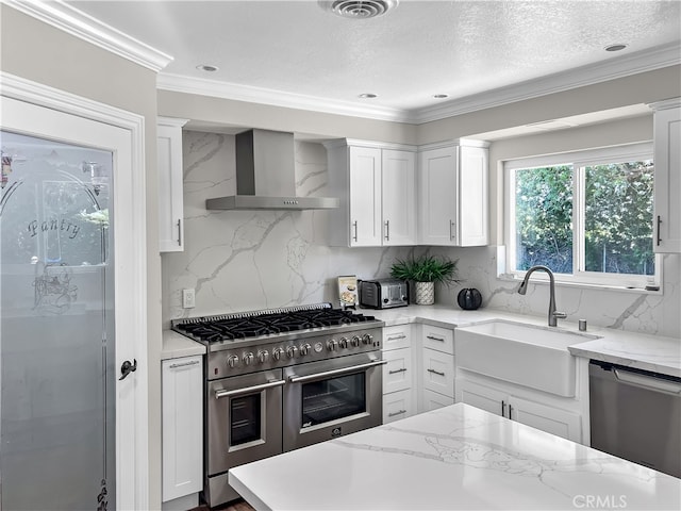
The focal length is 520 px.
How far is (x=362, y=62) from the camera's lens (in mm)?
2836

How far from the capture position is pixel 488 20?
2.29 m

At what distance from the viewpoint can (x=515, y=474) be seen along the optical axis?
4.40ft

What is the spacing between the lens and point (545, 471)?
53.4 inches

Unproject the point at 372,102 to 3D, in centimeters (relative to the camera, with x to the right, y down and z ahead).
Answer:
(24, -111, 380)

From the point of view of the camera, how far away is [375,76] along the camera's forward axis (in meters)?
3.11

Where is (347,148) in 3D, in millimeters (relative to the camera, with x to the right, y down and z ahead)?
(51, -795, 3900)

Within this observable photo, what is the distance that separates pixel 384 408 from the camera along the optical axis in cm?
370

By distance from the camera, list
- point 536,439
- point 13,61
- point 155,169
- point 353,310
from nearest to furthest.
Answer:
point 536,439 < point 13,61 < point 155,169 < point 353,310

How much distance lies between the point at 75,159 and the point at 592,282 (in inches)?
125

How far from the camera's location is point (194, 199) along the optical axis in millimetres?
3551

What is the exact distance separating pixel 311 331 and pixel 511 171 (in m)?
2.02

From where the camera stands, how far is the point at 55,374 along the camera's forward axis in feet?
7.09

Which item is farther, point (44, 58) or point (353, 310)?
point (353, 310)

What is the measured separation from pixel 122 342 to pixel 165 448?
2.45 ft

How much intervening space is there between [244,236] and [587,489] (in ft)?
9.54

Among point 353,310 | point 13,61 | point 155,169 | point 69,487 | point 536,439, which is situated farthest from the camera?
point 353,310

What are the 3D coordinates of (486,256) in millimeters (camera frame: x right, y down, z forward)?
(1156, 4, 4148)

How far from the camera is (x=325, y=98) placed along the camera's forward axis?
11.9ft

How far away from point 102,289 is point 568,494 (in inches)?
79.2

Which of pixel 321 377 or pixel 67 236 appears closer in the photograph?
pixel 67 236

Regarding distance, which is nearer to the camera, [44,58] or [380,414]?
[44,58]

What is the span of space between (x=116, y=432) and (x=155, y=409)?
0.27 metres
